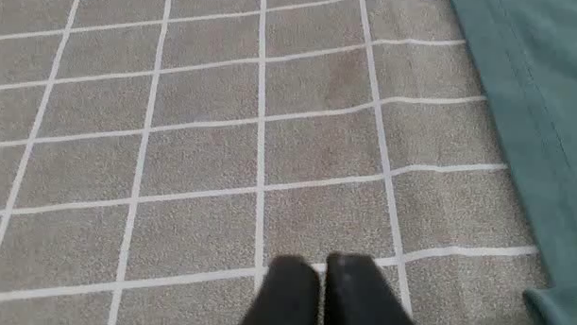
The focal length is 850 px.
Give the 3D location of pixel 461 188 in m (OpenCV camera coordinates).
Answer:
(0.062, 0.009, 0.307)

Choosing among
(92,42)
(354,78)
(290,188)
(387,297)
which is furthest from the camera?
(92,42)

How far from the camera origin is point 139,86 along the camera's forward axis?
1.223ft

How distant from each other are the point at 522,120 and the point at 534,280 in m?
0.076

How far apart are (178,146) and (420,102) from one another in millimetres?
99

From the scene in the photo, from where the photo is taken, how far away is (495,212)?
0.977 feet

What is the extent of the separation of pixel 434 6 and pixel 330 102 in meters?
0.081

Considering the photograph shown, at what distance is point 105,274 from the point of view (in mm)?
299

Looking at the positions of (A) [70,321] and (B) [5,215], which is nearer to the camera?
(A) [70,321]

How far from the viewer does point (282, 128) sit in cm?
34.3

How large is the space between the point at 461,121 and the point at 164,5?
0.166 meters

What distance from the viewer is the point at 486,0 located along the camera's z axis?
1.277ft

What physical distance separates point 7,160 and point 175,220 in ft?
0.273

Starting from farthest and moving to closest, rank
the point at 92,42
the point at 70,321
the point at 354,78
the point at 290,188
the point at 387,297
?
the point at 92,42, the point at 354,78, the point at 290,188, the point at 70,321, the point at 387,297

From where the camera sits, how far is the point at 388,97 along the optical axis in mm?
347

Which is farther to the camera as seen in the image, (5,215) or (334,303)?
(5,215)

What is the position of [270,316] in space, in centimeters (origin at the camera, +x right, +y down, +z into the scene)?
(-0.2, 1.7, 9.6)

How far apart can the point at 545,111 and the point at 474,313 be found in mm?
100

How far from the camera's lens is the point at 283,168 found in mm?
326

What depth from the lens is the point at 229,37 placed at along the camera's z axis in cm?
39.2

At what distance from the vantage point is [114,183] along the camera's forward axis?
33.1 cm

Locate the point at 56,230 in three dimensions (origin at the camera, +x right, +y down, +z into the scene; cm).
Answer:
(-8.5, 2.5, 31.6)

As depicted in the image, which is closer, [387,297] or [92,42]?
[387,297]
